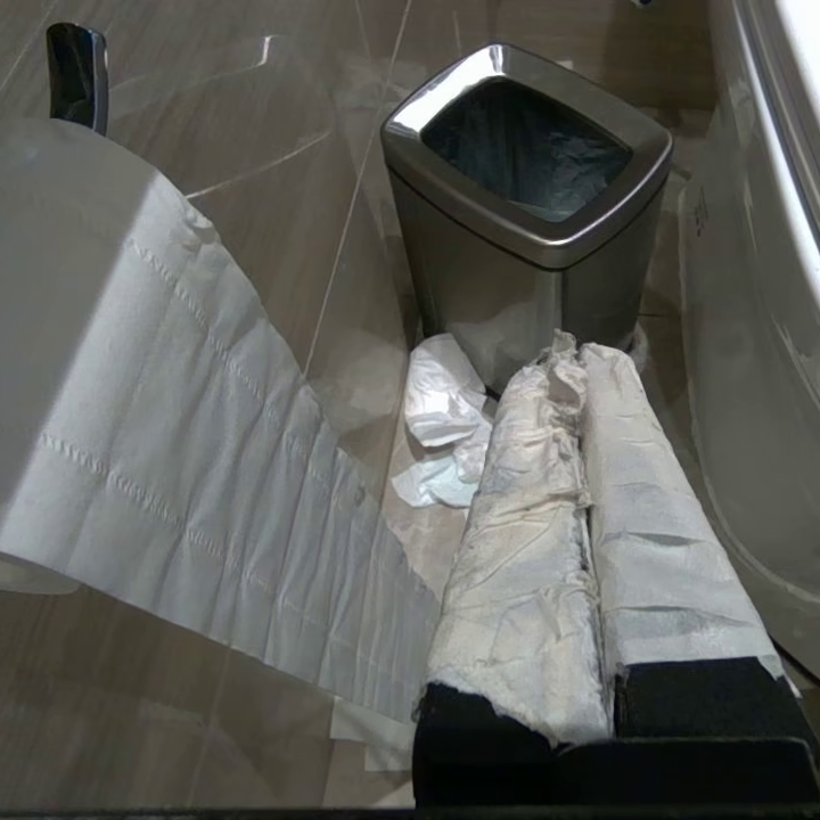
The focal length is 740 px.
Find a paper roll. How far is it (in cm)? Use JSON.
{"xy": [64, 419], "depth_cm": 16.4}
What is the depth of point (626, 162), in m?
0.632
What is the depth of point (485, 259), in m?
0.620
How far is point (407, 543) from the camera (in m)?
0.755
